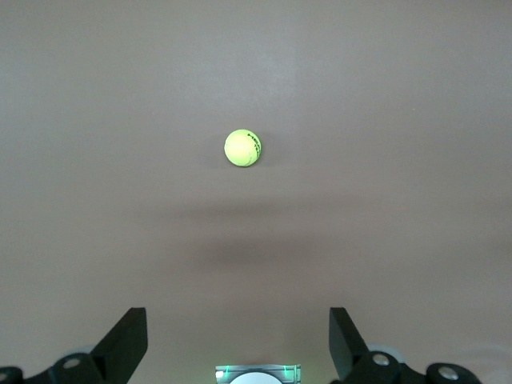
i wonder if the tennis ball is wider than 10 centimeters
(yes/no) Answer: no
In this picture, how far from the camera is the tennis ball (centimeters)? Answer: 53.8
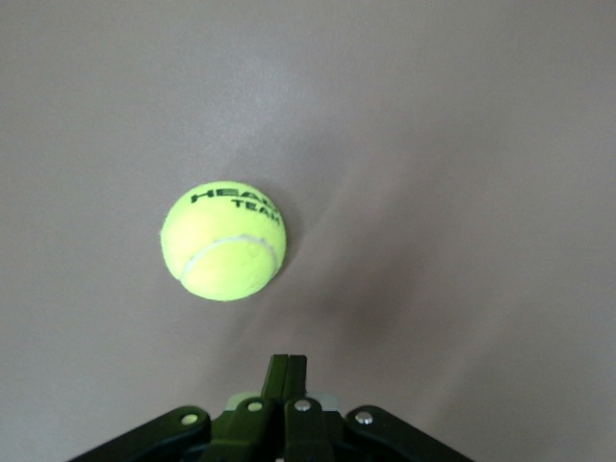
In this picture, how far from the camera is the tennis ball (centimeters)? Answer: 18.1
